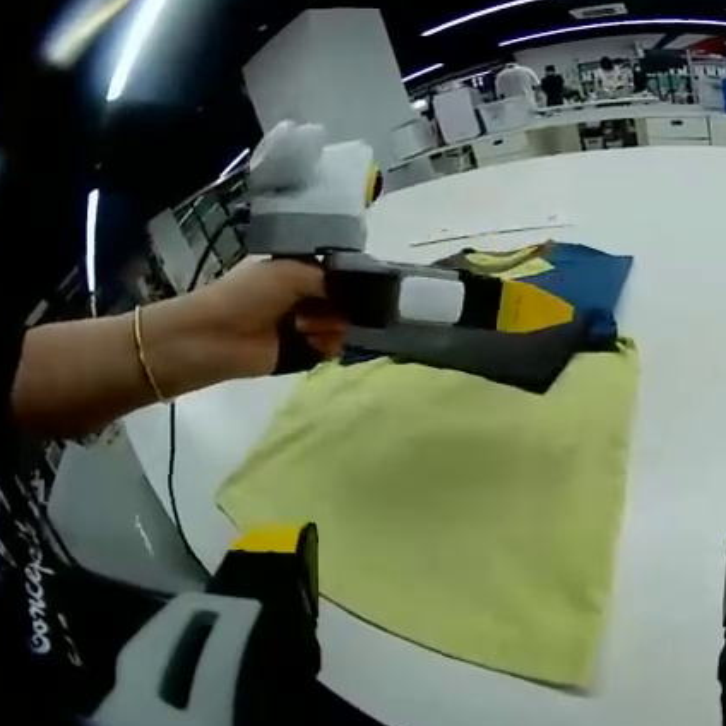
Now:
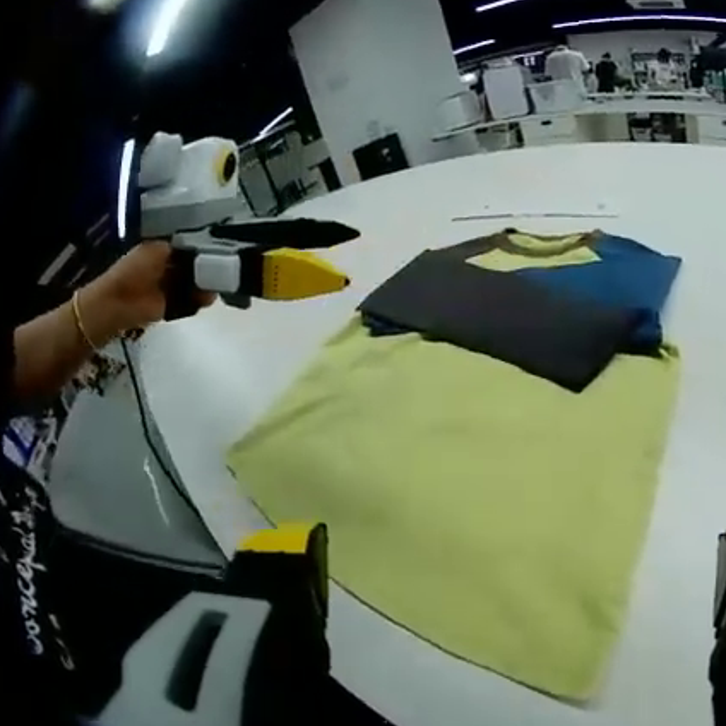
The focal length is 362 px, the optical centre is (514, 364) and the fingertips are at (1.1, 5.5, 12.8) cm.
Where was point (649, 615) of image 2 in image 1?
[632, 597]
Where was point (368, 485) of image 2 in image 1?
[352, 502]
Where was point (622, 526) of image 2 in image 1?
[596, 515]
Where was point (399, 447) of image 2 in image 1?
[378, 464]
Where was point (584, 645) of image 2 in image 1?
[572, 632]
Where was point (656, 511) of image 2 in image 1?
[627, 498]
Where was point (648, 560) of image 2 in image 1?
[623, 545]
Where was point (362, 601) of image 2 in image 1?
[353, 613]
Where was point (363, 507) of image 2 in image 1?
[349, 523]
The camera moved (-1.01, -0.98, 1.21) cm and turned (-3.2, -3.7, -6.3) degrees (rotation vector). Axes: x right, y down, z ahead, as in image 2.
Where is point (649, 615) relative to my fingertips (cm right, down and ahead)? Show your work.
Match in image 1: (632, 597)
Lens distortion: too large to triangulate
Estimated depth ~ 13.5 cm
Right of the camera ~ 6.5 cm
Down from the camera ~ 12.1 cm
Offset = (right, down, depth) - fingertips = (6.5, 12.1, 13.5) - (1.1, 5.5, 12.8) = (5.4, 6.6, 0.7) cm
Between the fingers? no
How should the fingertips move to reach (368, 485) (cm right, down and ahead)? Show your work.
Match in image 1: (352, 502)
Lens distortion: too large to triangulate
Estimated depth ~ 22.7 cm
Right of the camera ~ -10.1 cm
Down from the camera ~ 8.4 cm
Offset = (right, down, depth) - fingertips = (-10.1, 8.4, 22.7) - (1.1, 5.5, 12.8) = (-11.2, 2.9, 9.9) cm
Between the fingers? no
